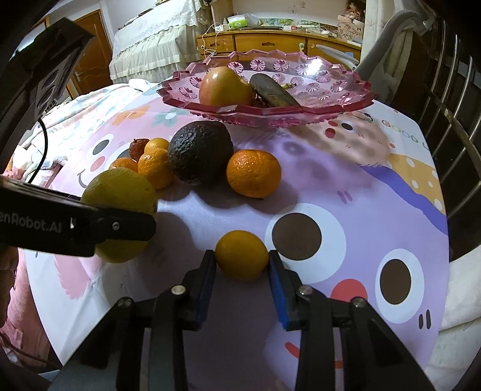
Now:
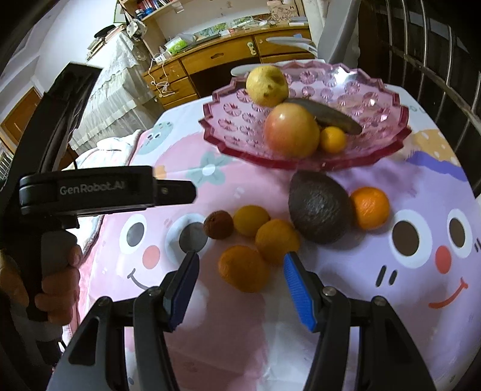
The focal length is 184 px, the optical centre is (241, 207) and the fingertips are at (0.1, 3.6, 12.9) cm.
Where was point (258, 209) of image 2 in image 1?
[163, 141]
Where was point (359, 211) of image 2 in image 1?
[230, 164]
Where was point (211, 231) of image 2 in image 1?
[131, 150]
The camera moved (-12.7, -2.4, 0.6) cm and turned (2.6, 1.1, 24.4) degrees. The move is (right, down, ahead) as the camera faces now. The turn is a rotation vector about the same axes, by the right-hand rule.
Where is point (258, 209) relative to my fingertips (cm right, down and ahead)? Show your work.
In image 1: (163, 141)
Lens distortion: too large to triangulate
Depth by eye ≈ 17.9 cm
Right of the camera = (x - centre x) · depth / focal length = (258 - 241) · 17.9 / 184 = 1.7 cm
Down from the camera = (y - centre y) · depth / focal length = (209 - 207) · 17.9 / 184 = 0.2 cm
Offset = (right, down, depth) - fingertips = (1.7, 0.2, 17.9) - (0.1, 3.6, 12.9) = (1.6, -3.4, 5.0) cm
Between the fingers? no
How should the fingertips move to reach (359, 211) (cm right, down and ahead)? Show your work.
In image 1: (230, 164)
Lens distortion: too large to triangulate
Depth by eye ≈ 13.6 cm
Right of the camera ≈ 10.3 cm
Down from the camera ≈ 0.4 cm
Offset = (right, down, depth) - fingertips = (10.3, 0.4, 13.6) - (0.1, 3.6, 12.9) = (10.2, -3.2, 0.7) cm
Between the fingers? no
